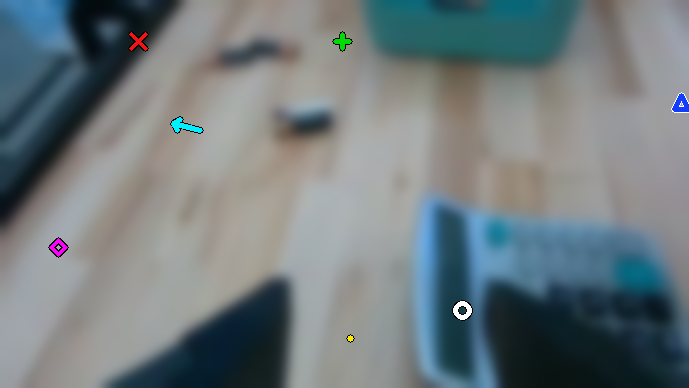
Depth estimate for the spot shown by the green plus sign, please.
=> 52.3 cm
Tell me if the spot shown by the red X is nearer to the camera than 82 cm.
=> yes
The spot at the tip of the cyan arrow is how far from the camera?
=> 45.9 cm
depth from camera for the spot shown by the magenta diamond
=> 36.9 cm
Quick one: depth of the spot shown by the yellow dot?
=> 29.2 cm
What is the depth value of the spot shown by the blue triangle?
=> 40.2 cm
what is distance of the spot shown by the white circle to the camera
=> 25.9 cm
